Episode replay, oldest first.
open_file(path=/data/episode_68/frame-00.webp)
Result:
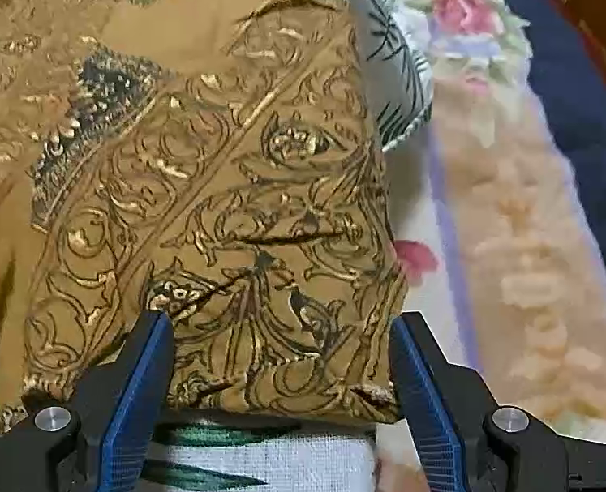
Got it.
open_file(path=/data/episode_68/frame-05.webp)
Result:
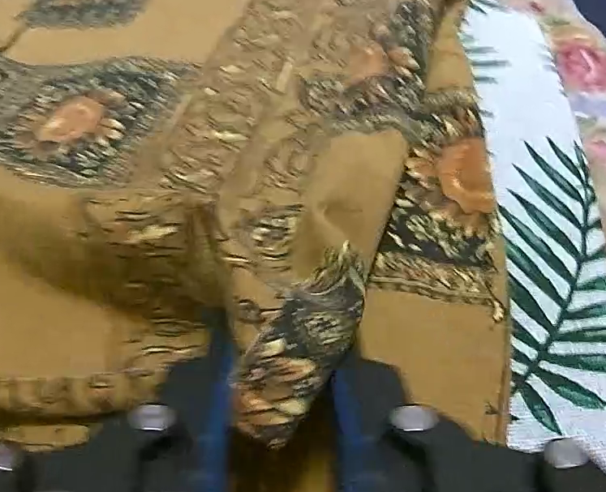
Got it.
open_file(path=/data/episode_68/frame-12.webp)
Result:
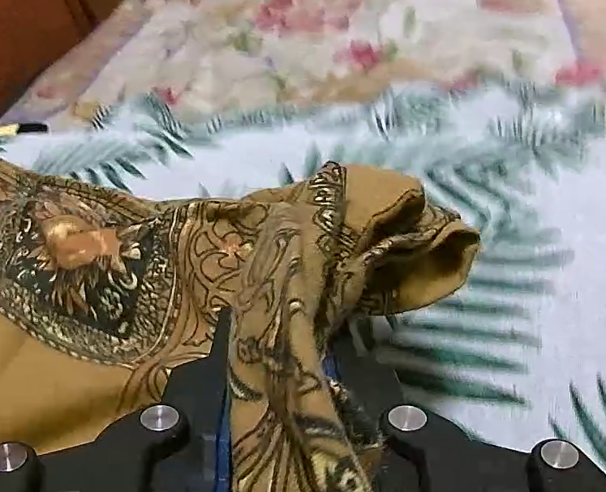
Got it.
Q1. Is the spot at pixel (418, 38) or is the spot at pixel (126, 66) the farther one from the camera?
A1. spot at pixel (126, 66)

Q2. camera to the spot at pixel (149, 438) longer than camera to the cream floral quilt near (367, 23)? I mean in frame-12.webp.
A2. No.

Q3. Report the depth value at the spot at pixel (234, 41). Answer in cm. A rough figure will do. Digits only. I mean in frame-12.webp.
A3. 102

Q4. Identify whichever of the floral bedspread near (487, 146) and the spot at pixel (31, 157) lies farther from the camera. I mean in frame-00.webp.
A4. floral bedspread near (487, 146)

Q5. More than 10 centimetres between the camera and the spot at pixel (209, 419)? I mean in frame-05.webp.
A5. No.

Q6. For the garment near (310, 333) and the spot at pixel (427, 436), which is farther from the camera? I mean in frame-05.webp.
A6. garment near (310, 333)

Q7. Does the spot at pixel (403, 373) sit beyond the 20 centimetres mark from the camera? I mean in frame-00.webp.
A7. No.

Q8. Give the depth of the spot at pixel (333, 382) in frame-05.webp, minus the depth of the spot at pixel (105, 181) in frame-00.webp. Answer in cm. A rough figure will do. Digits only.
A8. -3

